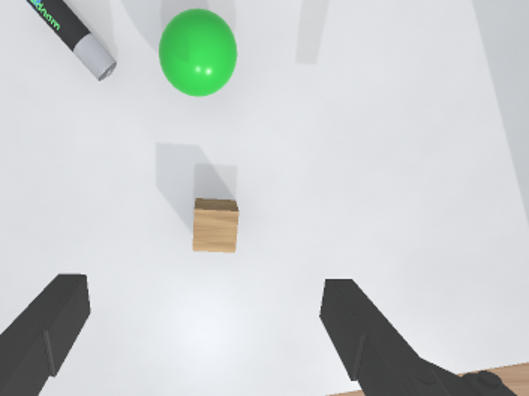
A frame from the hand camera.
The gripper, to aim squarely at the ball, must move in the image up.
Viewed through the wrist-mounted camera, the battery is displaced vertically from the gripper's boresight by 102 millimetres up.
In this image, the battery sits on the gripper's left.
The straight-line distance between the gripper tips and the block is 81 millimetres.
With the gripper as reference, the point at (251, 207) sits to the right.
Along the gripper's pointing direction, the battery lies ahead of the fingertips by 93 millimetres.
To be level with the ball, the gripper must still advance 68 millimetres.
